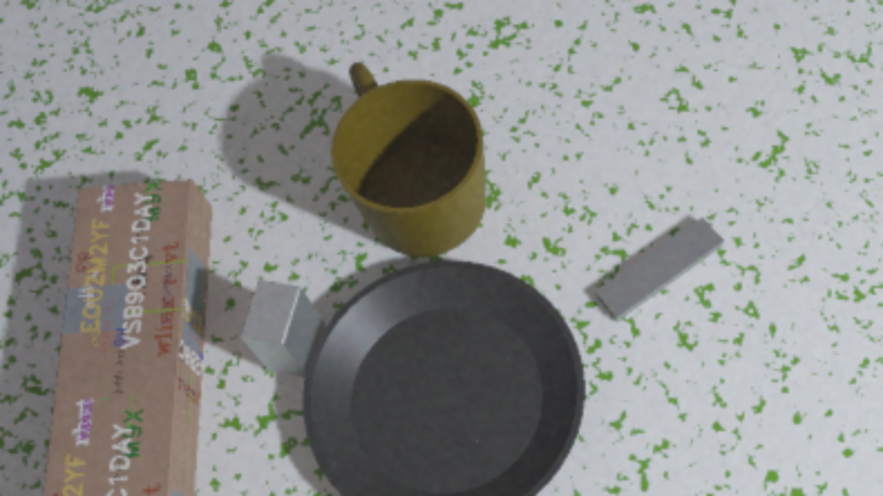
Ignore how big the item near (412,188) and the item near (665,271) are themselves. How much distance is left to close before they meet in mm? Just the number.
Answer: 78
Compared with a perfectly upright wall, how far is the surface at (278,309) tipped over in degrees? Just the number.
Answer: 89
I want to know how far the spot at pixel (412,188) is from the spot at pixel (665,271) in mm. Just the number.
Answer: 149
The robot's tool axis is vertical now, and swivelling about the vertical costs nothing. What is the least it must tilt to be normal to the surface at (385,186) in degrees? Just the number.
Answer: 1
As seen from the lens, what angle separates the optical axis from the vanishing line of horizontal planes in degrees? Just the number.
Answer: 64
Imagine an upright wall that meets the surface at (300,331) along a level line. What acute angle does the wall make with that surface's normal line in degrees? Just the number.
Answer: 90
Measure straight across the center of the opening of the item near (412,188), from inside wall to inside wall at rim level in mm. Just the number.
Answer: 74
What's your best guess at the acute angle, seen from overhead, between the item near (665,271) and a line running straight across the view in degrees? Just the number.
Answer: 34
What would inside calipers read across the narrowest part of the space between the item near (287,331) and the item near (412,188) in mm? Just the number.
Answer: 51
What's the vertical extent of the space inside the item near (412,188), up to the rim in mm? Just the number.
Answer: 57
